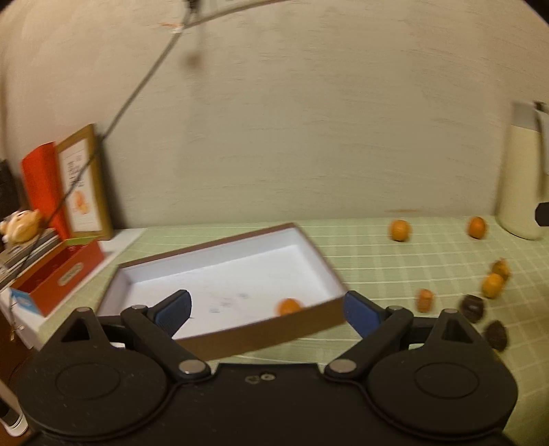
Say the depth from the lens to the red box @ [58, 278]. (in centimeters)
around 39.2cm
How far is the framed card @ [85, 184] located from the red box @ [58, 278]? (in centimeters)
around 35.0cm
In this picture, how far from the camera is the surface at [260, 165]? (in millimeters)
around 541mm
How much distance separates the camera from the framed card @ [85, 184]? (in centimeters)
around 61.8cm
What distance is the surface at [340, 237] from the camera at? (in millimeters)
around 459mm
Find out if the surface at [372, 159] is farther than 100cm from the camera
no
